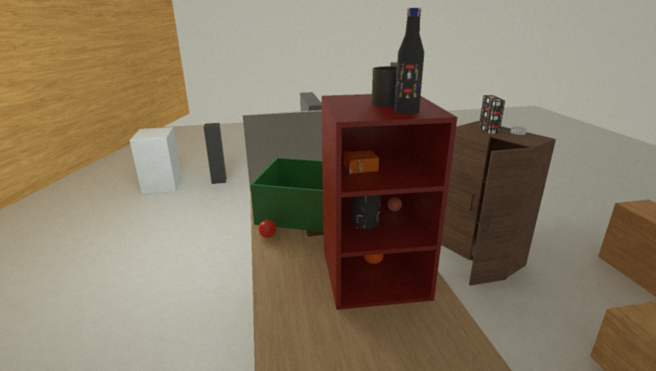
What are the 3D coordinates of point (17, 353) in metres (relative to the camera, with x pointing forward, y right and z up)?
(1.977, -1.561, -0.846)

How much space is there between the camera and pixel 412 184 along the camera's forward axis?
3.236 ft

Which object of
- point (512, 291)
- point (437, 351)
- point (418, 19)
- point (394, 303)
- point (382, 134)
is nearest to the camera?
point (418, 19)

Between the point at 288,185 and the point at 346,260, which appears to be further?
the point at 288,185

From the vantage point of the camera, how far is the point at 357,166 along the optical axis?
1.05 meters

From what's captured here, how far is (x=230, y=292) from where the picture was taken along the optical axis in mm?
2389

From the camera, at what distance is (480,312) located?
221.1cm

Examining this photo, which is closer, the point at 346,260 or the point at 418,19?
the point at 418,19

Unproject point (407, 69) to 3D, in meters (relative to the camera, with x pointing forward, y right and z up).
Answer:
(0.891, 0.180, 0.262)

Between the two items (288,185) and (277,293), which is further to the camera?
(288,185)

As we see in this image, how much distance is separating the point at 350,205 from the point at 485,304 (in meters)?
1.45

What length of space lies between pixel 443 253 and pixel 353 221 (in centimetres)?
180.7

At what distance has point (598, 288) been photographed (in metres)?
2.39

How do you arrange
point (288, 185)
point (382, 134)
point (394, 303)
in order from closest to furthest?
point (394, 303), point (382, 134), point (288, 185)

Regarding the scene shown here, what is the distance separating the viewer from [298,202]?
56.93 inches

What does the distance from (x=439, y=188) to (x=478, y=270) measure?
1.63m

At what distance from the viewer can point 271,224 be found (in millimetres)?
1420

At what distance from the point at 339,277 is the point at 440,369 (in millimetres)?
322

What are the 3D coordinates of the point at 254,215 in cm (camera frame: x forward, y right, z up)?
(151.0, -28.1, -11.4)

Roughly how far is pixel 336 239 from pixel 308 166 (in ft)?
2.45

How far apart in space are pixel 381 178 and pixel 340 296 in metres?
0.36

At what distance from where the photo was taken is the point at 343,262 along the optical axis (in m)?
1.27

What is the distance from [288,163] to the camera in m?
1.72
